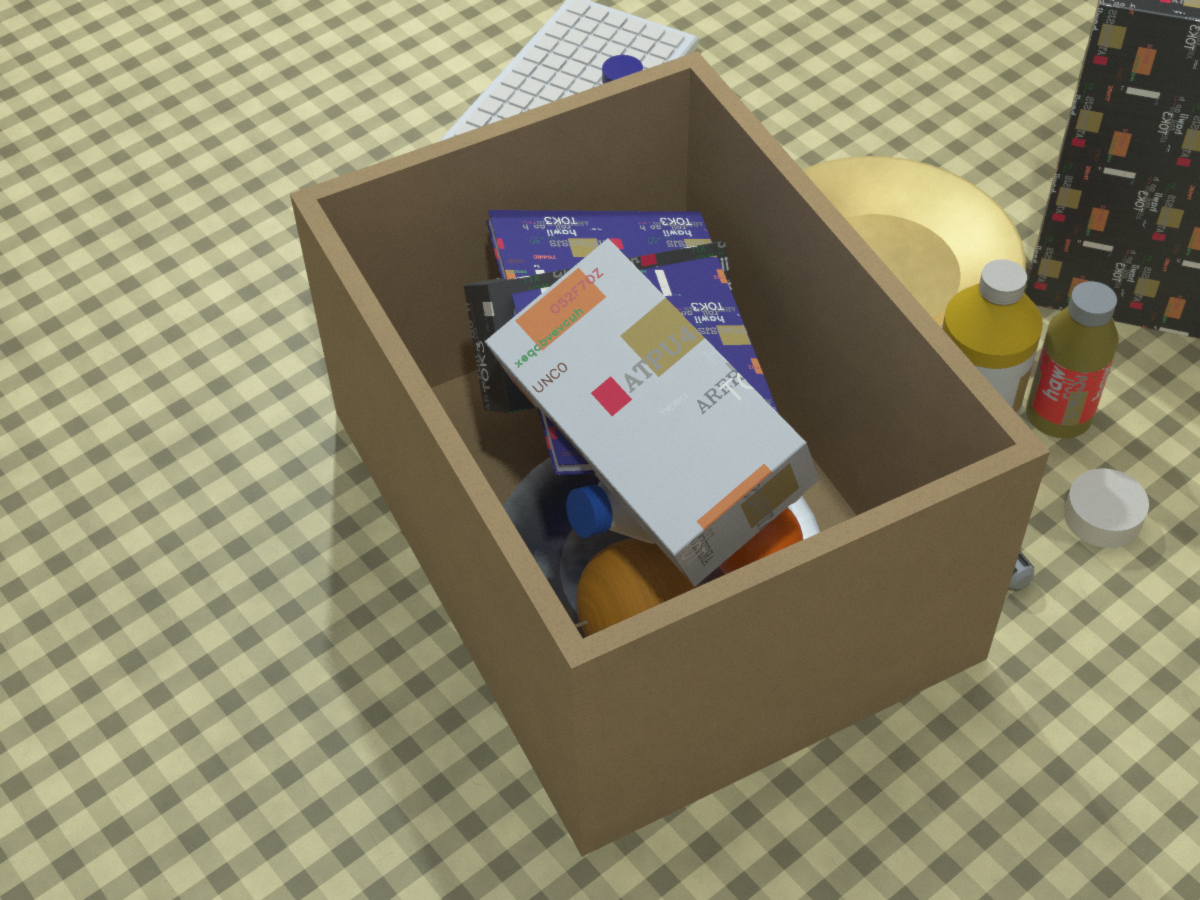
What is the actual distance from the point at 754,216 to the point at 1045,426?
0.270m

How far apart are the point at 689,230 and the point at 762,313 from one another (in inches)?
3.53

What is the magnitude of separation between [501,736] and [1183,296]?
60.6cm

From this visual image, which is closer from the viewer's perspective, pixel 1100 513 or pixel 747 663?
pixel 747 663

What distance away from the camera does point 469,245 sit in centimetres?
119.5

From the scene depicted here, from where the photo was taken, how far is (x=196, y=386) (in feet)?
4.241

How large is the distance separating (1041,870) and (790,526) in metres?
0.262

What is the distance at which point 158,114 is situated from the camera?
1.487 m

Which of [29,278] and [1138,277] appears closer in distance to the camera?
[1138,277]

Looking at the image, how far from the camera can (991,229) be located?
1.358 m

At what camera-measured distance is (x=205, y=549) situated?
119.9 cm

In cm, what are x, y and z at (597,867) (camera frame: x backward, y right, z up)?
(-104.6, -0.2, -25.4)

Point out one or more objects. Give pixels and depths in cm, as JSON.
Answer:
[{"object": "box", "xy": [655, 411], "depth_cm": 98.1}]

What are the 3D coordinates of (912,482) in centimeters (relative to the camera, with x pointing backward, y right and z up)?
(-110.4, 20.1, -2.1)

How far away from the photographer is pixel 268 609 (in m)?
1.167

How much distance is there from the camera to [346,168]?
1441mm

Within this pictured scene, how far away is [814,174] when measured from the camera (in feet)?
4.576

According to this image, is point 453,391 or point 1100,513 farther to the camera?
point 453,391
